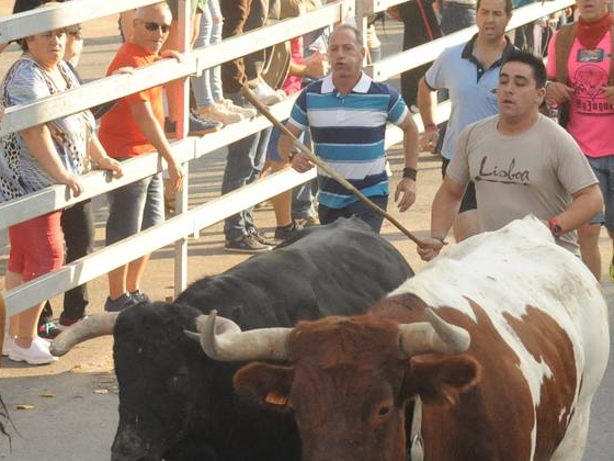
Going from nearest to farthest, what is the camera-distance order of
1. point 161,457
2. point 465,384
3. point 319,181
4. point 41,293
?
point 465,384, point 161,457, point 41,293, point 319,181

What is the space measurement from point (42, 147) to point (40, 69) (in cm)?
42

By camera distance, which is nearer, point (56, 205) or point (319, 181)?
point (56, 205)

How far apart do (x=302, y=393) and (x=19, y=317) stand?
1071 cm

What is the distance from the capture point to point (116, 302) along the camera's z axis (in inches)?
934

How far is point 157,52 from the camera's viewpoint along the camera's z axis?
23.8 metres

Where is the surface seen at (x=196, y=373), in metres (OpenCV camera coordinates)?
(-0.40, 0.52, 14.76)

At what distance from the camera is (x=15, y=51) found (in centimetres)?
4205

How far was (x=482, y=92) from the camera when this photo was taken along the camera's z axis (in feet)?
77.9

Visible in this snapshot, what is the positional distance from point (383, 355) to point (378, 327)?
136 millimetres

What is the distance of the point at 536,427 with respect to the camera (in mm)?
13723

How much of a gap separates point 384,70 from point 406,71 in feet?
14.0

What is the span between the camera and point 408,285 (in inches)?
550

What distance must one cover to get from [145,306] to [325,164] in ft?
20.0

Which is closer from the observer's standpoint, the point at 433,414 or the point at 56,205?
the point at 433,414

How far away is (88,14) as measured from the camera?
21458 mm

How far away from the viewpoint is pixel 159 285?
25983 mm

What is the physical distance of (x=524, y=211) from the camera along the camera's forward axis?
19160 mm

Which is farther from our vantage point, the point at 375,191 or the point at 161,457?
the point at 375,191

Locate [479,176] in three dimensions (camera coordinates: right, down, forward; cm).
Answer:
(81, -26, 1935)

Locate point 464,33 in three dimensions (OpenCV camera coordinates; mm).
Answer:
(1216, -1521, 31761)

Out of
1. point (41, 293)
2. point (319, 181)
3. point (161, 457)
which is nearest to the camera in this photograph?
point (161, 457)

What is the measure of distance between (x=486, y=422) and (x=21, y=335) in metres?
10.0
